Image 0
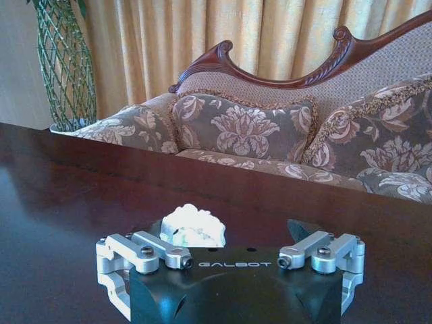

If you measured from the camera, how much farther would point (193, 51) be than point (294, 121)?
Around 81 centimetres.
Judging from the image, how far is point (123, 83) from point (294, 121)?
Around 167 centimetres.
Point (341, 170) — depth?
Around 111 centimetres.
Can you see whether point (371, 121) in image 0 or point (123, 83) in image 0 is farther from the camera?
Point (123, 83) in image 0.
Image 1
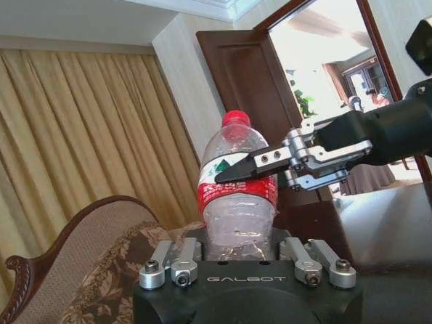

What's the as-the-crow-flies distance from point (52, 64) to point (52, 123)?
Around 51 centimetres.
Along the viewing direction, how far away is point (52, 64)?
Around 235 centimetres.
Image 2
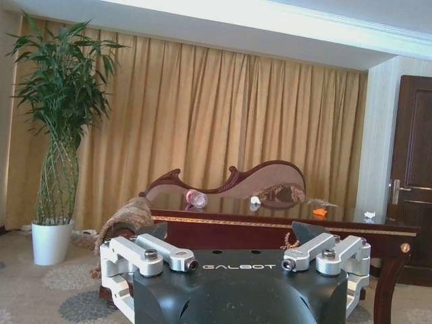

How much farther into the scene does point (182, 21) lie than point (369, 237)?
Around 133 centimetres.
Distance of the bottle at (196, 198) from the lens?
Around 112 centimetres.
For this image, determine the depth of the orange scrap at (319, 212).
Around 124 centimetres.
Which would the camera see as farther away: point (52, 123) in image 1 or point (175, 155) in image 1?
Point (175, 155) in image 1.
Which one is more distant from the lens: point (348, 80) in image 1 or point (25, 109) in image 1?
Point (348, 80) in image 1.
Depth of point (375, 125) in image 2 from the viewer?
Around 290 centimetres.
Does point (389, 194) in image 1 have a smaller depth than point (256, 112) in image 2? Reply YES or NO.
YES.
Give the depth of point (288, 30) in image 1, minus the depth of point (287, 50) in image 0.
93 centimetres.
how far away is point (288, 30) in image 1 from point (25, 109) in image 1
Around 232 centimetres.
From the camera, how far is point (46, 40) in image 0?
Around 157 centimetres.
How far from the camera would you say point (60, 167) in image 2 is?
Around 233 centimetres.
